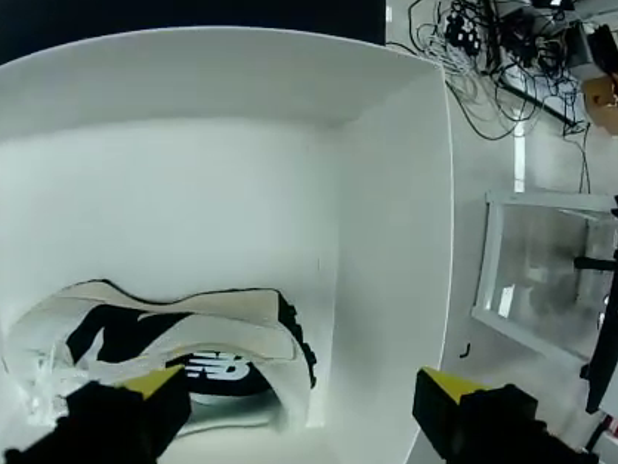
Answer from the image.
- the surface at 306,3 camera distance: 0.242 m
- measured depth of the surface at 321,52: 0.127 m
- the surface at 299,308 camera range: 0.263 m
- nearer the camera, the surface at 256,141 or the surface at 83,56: the surface at 83,56
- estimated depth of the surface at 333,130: 0.255 m
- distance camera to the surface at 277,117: 0.241 m
